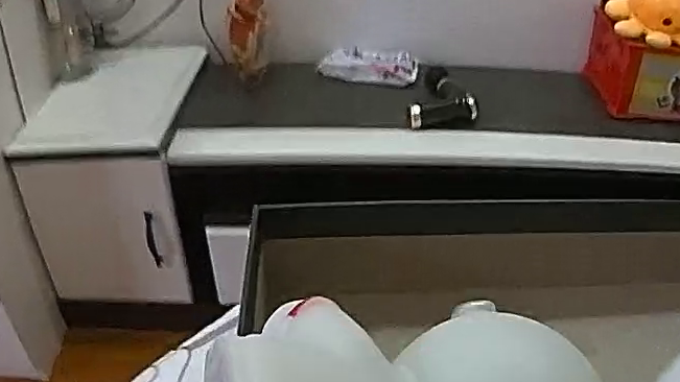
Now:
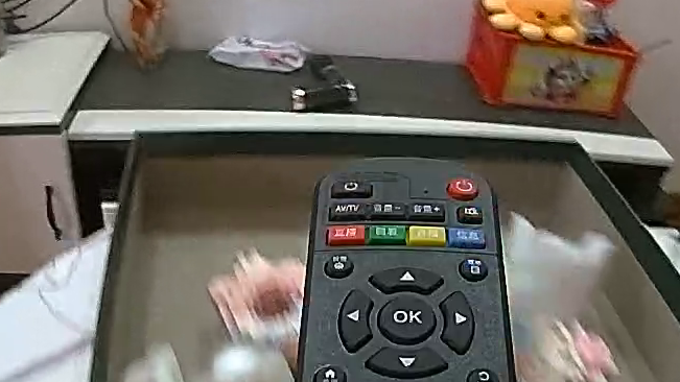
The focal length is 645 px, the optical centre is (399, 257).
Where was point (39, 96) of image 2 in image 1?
[134, 118]
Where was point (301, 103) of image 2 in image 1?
[418, 121]
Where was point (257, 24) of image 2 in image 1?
[365, 34]
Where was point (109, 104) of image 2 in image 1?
[210, 123]
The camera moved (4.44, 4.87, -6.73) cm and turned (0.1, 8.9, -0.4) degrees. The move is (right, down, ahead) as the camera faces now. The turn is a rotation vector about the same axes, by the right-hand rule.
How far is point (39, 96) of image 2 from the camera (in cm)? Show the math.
In image 1: (134, 118)
Lens distortion: too large to triangulate
Estimated depth ≈ 101.5 cm
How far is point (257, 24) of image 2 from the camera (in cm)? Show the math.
In image 1: (365, 34)
Lens distortion: too large to triangulate
Estimated depth ≈ 131.6 cm
